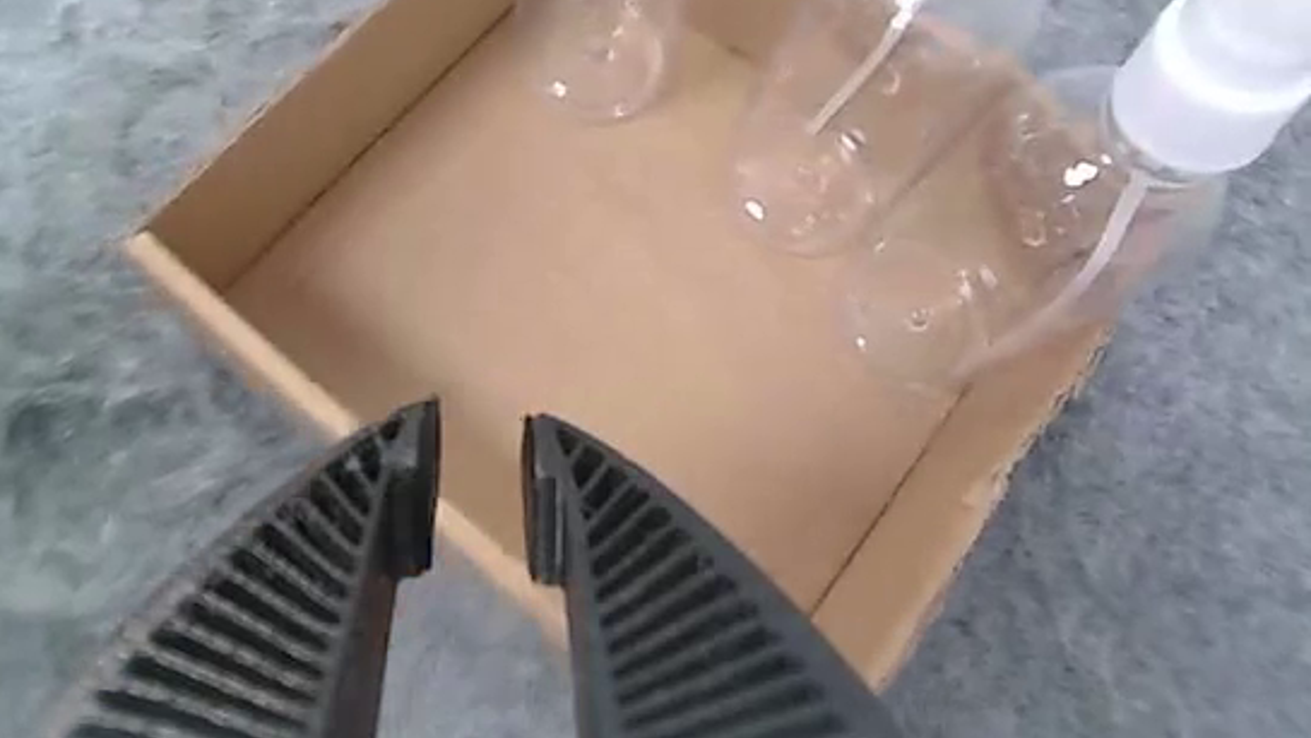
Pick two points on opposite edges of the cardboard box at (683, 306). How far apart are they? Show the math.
Physical size ≈ 16.3 cm
Endpoints: (381, 4), (951, 574)
Size in the image = √((951 - 381)² + (574 - 4)²) = 806 px
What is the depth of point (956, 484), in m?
0.222
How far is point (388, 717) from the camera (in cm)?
22.8
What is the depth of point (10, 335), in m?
0.252
